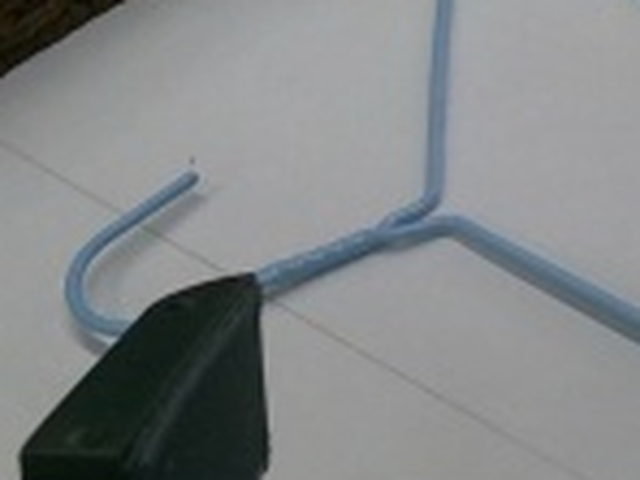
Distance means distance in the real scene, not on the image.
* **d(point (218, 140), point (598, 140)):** 12.0 cm
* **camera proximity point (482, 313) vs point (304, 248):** point (482, 313)
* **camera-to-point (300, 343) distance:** 23.4 cm
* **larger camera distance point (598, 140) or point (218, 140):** point (218, 140)
